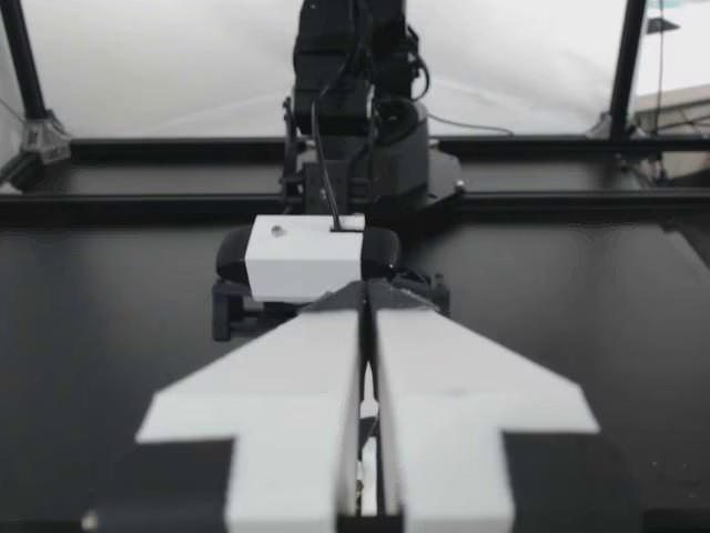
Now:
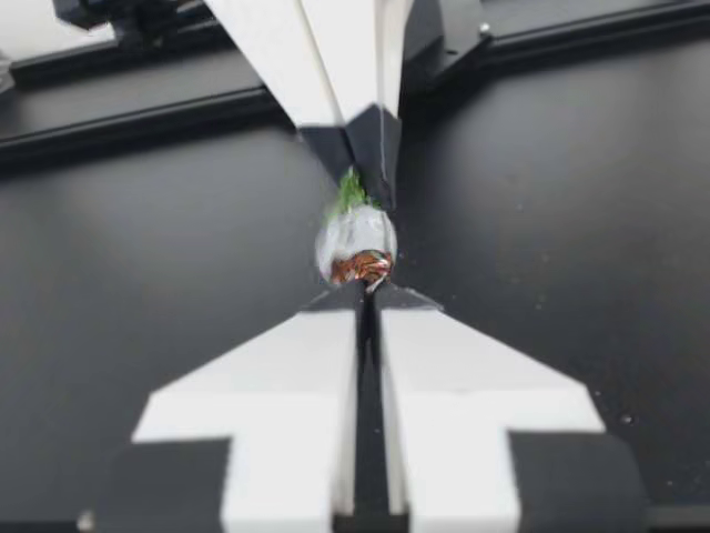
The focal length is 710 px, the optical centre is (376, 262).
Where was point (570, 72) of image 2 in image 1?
[520, 228]
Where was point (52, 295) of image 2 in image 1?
[89, 317]
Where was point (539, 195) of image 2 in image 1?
[481, 308]
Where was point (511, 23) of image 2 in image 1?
[482, 185]
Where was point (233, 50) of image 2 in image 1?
[262, 165]
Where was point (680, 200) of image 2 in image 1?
[582, 327]
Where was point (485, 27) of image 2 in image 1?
[460, 183]
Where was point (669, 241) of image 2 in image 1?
[569, 352]
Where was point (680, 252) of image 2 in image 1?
[575, 361]
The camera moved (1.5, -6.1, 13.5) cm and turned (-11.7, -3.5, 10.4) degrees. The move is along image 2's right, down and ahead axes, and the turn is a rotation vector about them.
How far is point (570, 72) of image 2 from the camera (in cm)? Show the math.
Same point in image 1: (520, 228)
Lens distortion: small
With the camera's turn undone = (520, 228) rotated by (11.7, 3.5, -10.4) degrees = (549, 47)
Parallax in y = 47 - 72 = -25 px
Pixels from centre = 47 - 262 = -215 px
Depth = (focal length * move down - pixels from centre * move ahead) / parallax = (710 * (-6.1) - (-215) * 13.5) / (-25) = (-4331 - (-2902.5)) / (-25) = -1428.5 / (-25) = 57.1 cm
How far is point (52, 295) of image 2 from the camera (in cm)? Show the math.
Same point in image 1: (89, 317)
Lens distortion: small
With the camera's turn undone = (89, 317) rotated by (11.7, 3.5, -10.4) degrees = (140, 219)
Parallax in x = 140 - 52 = 88 px
Pixels from centre = 140 - 376 = -236 px
Depth = (focal length * move right - pixels from centre * move ahead) / parallax = (710 * 1.5 - (-236) * 13.5) / 88 = (1065 - (-3186)) / 88 = 4251 / 88 = 48.3 cm
